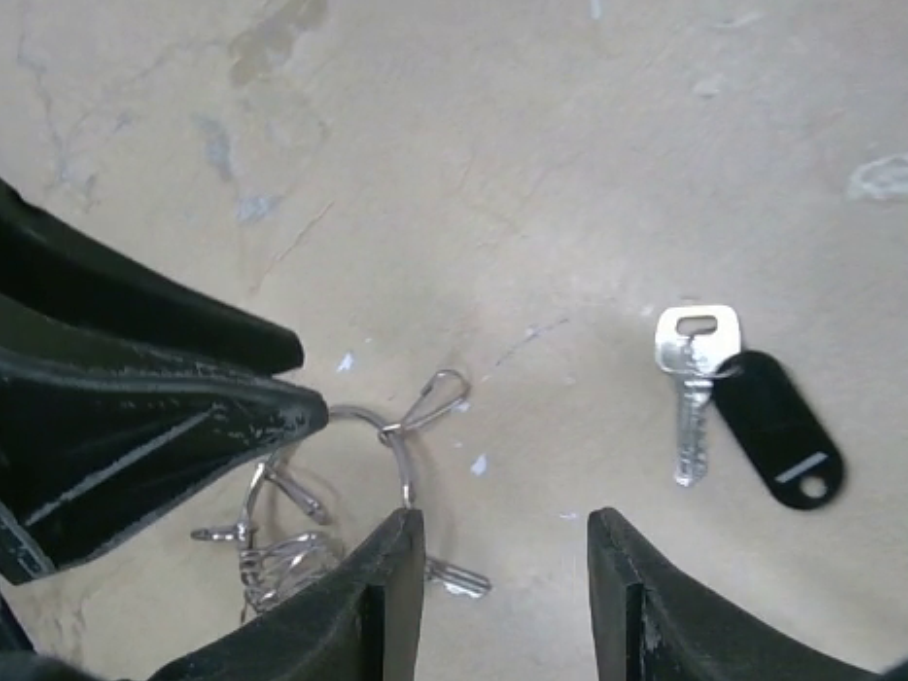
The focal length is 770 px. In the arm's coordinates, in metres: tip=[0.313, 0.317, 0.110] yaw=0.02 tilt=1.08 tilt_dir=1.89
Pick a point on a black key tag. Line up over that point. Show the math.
Black key tag: pixel (759, 401)
Spot straight below the gripper: (656, 524)
Gap right in the picture: about 0.033 m
Gap up in the picture: about 0.034 m
Picture right, in the arm's axes = (cos(yaw), sin(yaw)) = (cos(0.02), sin(0.02)) = (1.000, 0.020)
Picture up, in the arm's axes = (-sin(yaw), cos(yaw)) = (-0.020, 1.000)
Move = gap right * picture right + gap up * picture up = 0.033 * (1.000, 0.020) + 0.034 * (-0.020, 1.000) = (0.032, 0.035) m
Target = tip + move = (0.313, 0.317) + (0.032, 0.035) = (0.345, 0.352) m
Distance to move = sqrt(0.032^2 + 0.035^2) = 0.047 m
Lined up to begin with (within 0.02 m)? 0.047 >= 0.02, so no
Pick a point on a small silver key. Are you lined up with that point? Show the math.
Small silver key: pixel (698, 335)
Spot straight below the gripper: (656, 524)
Gap right in the picture: about 0.015 m
Gap up in the picture: about 0.056 m
Picture right, in the arm's axes = (cos(yaw), sin(yaw)) = (cos(0.02), sin(0.02)) = (1.000, 0.020)
Picture up, in the arm's axes = (-sin(yaw), cos(yaw)) = (-0.020, 1.000)
Move = gap right * picture right + gap up * picture up = 0.015 * (1.000, 0.020) + 0.056 * (-0.020, 1.000) = (0.014, 0.056) m
Target = tip + move = (0.313, 0.317) + (0.014, 0.056) = (0.327, 0.373) m
Distance to move = sqrt(0.014^2 + 0.056^2) = 0.058 m
Lined up (within 0.02 m)? 0.058 >= 0.02, so no
